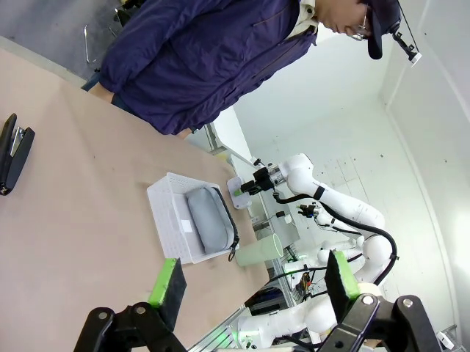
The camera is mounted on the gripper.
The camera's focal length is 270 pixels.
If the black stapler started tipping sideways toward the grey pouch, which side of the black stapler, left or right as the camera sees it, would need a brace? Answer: right
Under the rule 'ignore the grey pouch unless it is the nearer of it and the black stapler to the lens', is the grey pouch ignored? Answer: yes
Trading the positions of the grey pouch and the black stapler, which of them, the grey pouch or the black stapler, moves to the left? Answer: the grey pouch
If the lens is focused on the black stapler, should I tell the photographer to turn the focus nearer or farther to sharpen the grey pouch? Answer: farther
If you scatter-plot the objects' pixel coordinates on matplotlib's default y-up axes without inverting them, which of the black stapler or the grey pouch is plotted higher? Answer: the grey pouch
